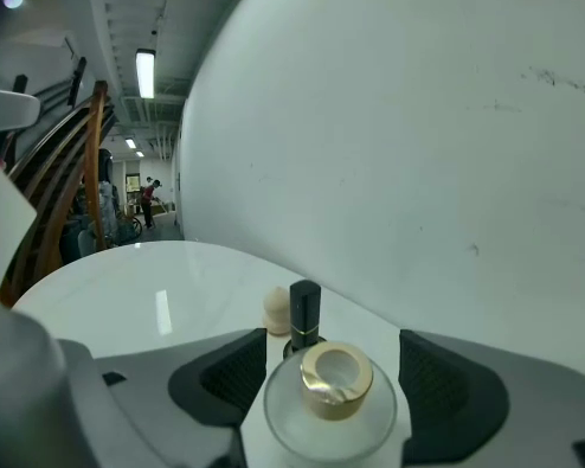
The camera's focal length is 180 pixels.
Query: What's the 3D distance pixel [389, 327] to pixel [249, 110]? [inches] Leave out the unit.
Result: 24.8
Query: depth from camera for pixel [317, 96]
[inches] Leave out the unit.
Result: 10.7
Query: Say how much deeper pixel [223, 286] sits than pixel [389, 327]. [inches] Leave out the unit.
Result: 4.2
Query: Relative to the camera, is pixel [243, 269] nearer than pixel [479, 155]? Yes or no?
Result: no
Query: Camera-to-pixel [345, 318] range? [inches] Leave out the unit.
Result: 9.6
